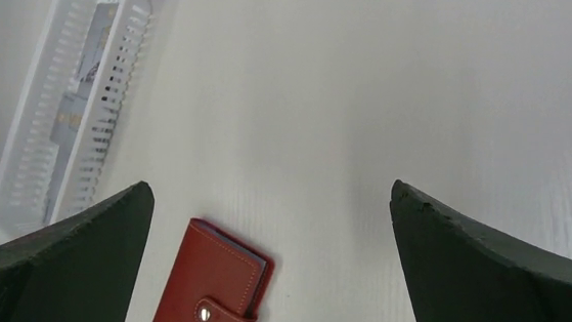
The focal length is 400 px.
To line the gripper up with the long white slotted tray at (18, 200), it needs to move 27 cm to the left.
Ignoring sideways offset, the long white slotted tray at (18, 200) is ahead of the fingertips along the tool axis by 14 cm.
